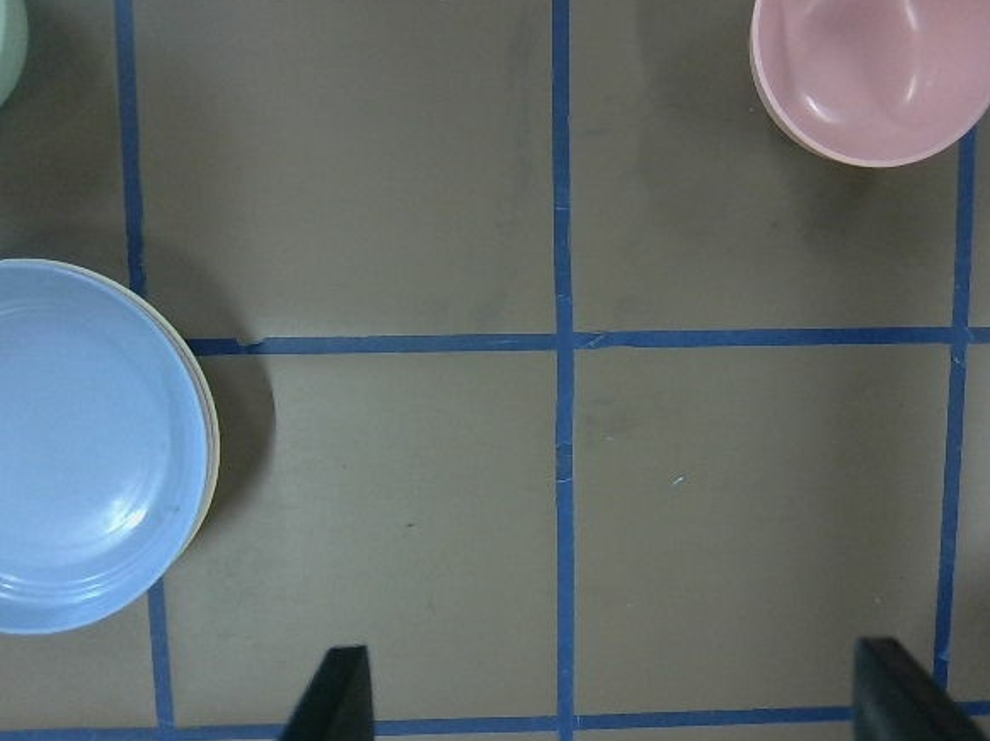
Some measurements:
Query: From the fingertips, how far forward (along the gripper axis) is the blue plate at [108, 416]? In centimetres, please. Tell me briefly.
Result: Close to 30.1 cm.
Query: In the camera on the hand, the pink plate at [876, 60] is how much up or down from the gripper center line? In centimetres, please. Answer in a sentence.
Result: Nudge it 20.3 cm up.
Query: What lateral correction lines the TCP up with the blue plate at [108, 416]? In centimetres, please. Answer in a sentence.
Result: It comes to 26.9 cm to the left.
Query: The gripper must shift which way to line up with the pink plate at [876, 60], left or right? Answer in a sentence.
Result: I'd say right.
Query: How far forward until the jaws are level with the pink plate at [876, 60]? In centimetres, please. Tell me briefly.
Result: 31.4 cm forward.
